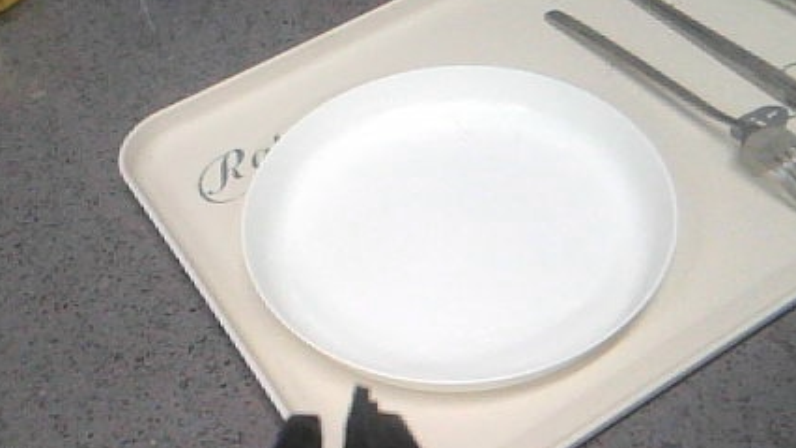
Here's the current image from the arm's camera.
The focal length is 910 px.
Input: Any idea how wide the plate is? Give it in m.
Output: 0.182 m or so.
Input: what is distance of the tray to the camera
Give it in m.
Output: 0.381 m or so.
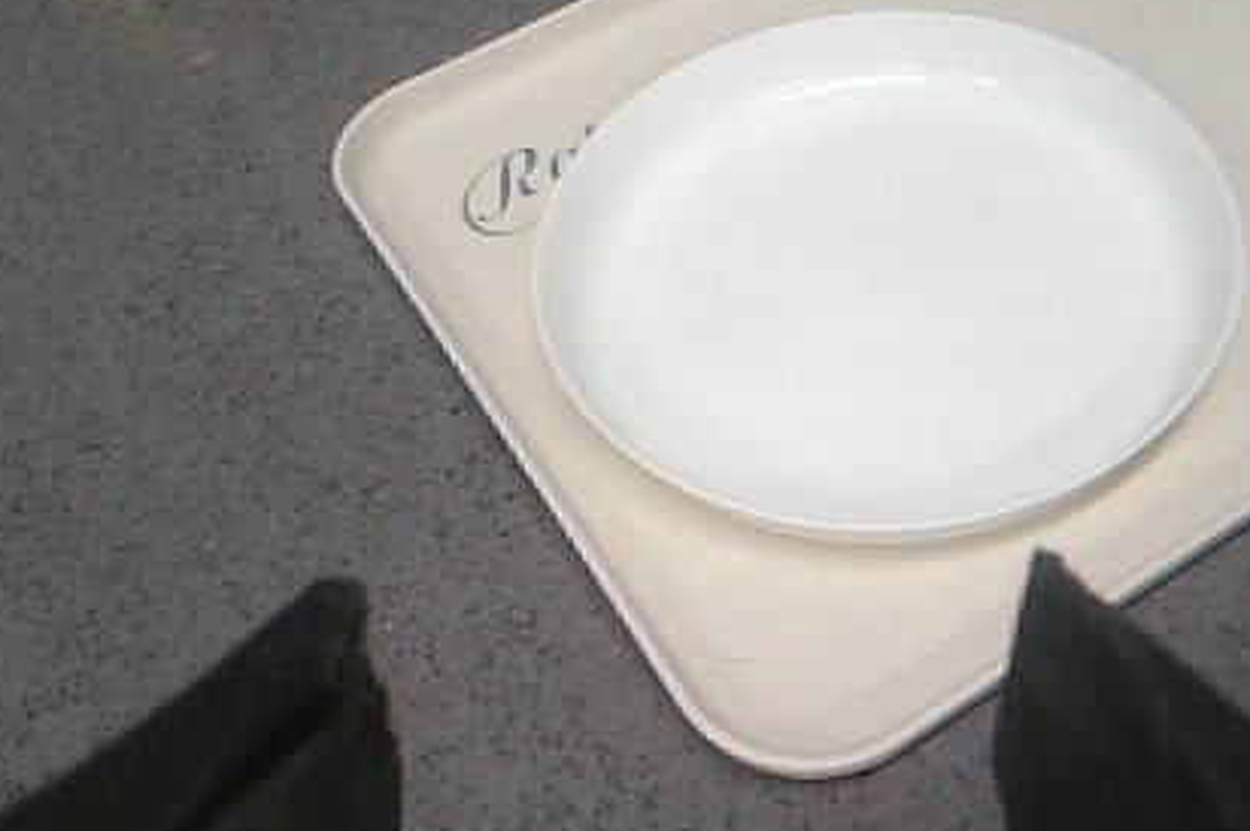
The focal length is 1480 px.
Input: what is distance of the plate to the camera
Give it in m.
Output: 0.404 m or so.
